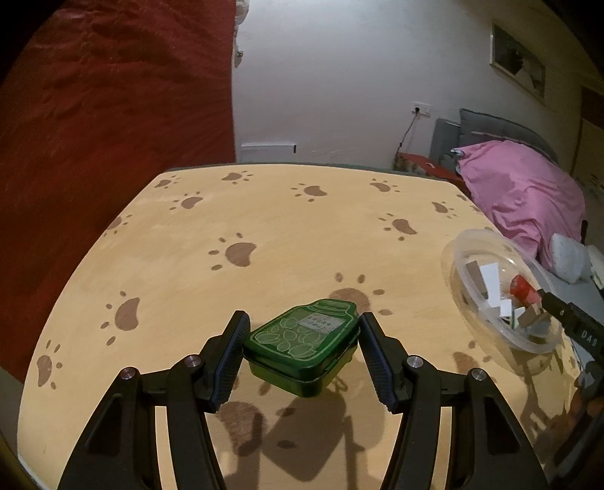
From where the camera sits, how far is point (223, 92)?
40.81 inches

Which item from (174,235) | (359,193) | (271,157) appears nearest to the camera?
(174,235)

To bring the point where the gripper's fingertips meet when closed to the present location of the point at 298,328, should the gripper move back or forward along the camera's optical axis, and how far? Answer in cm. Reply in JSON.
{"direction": "back", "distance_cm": 2.1}

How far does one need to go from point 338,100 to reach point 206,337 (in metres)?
1.672

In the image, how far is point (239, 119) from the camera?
55.54 inches

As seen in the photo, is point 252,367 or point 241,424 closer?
point 252,367

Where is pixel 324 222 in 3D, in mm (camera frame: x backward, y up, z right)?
(-333, 49, 31)

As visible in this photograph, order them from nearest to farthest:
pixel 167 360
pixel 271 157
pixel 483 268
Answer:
pixel 167 360 → pixel 483 268 → pixel 271 157

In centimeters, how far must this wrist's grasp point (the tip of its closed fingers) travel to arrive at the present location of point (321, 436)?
10.0

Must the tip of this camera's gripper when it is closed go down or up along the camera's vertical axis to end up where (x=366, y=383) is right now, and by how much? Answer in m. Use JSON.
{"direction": "down", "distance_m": 0.071}

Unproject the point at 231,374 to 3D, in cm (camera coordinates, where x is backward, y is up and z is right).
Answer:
(-8.4, -4.8, -2.9)

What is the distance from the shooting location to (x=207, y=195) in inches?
15.09

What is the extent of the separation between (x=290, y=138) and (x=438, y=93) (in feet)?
4.071

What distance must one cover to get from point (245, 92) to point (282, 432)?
174.5 centimetres

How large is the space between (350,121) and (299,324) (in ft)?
5.594

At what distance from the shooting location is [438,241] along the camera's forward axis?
0.318m

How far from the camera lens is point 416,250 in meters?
0.299

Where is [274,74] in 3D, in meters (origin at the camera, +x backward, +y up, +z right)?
(-1.210, 1.226, -0.189)

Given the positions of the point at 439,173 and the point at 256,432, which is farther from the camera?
the point at 439,173

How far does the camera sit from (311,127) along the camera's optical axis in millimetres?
1479

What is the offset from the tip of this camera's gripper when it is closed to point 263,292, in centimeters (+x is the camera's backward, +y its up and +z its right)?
(-10.4, -0.2, -4.0)

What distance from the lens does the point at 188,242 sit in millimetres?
286

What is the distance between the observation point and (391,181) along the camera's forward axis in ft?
1.550

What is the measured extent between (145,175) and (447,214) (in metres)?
0.676

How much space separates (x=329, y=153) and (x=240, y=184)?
1.379 m

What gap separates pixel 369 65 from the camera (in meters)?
1.161

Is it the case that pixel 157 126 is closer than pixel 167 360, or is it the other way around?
pixel 167 360
